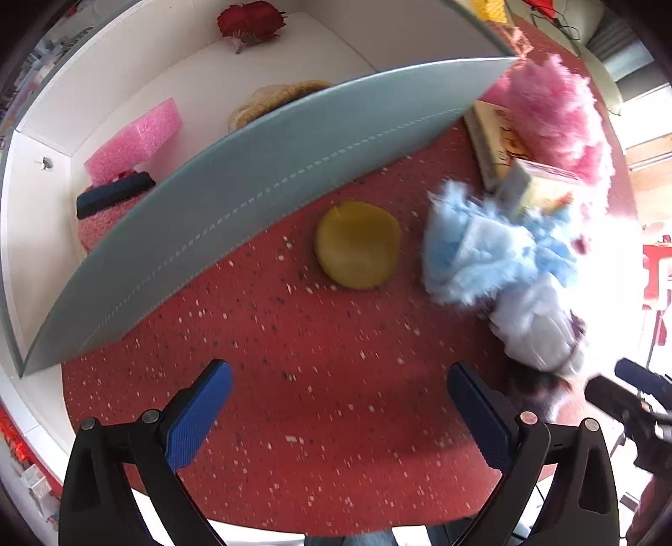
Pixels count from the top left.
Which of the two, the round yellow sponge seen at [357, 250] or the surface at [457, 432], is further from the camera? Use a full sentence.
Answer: Ranking the round yellow sponge seen at [357, 250] and the surface at [457, 432] by depth, the farther comes out as the surface at [457, 432].
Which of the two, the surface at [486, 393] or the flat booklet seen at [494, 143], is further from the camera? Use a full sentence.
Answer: Ranking the surface at [486, 393] and the flat booklet seen at [494, 143] by depth, the farther comes out as the flat booklet seen at [494, 143].
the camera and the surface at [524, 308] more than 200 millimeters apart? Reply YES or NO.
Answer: NO
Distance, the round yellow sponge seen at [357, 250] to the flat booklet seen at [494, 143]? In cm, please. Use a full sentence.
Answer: Between the round yellow sponge seen at [357, 250] and the flat booklet seen at [494, 143], the distance is 13.2 centimeters.
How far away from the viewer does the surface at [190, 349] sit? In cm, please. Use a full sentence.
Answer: The camera sees the surface at [190, 349] at a depth of 14.4 centimeters.
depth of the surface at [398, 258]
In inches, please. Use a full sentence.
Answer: The camera is separated from the surface at [398, 258] by 6.1 inches.
